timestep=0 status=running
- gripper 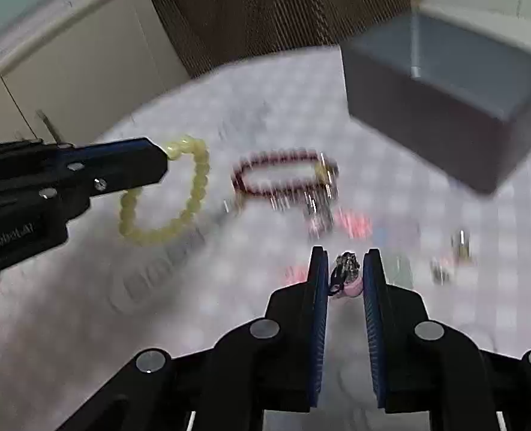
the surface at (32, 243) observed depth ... 0.108 meters
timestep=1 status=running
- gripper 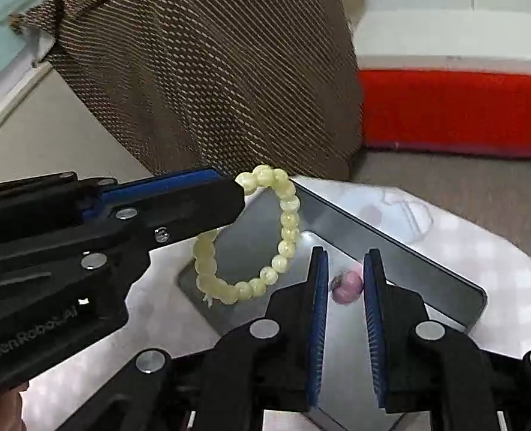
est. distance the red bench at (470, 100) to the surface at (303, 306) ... 0.970 meters
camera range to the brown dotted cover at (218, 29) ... 0.531 meters
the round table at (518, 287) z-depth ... 0.193 meters
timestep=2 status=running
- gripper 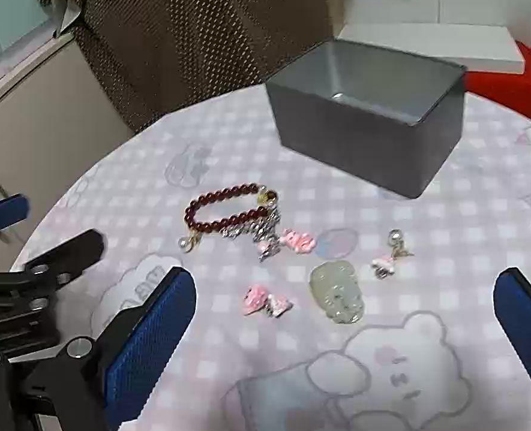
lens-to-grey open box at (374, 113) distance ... 0.224 meters
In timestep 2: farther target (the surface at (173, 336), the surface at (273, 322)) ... the surface at (273, 322)
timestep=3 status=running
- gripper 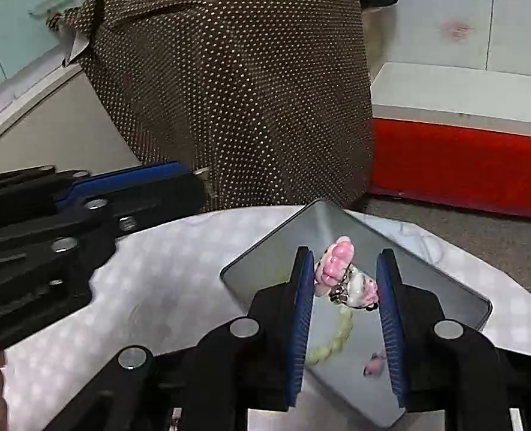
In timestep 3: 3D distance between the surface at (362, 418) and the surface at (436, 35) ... 1.216 meters
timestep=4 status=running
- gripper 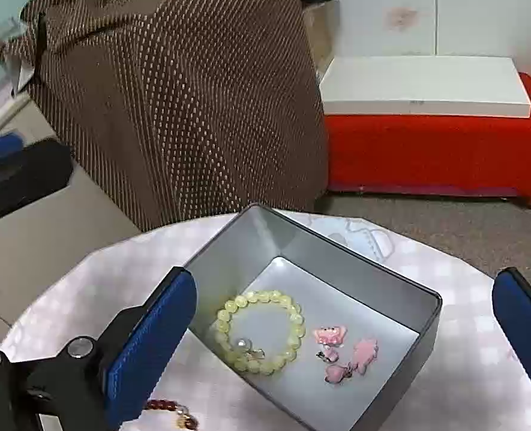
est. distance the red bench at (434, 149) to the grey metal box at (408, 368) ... 0.924 meters
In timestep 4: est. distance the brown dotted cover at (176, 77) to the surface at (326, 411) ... 0.516 meters
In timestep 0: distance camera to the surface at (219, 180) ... 0.287 meters
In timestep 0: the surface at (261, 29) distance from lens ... 0.698 meters
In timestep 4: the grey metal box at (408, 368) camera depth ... 0.170 meters
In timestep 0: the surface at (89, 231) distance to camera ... 0.290 meters
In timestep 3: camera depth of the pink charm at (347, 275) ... 0.125 meters
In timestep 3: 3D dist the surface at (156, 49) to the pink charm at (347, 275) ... 0.657 meters
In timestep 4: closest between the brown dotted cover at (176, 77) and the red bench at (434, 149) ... the brown dotted cover
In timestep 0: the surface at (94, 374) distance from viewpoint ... 0.208 meters
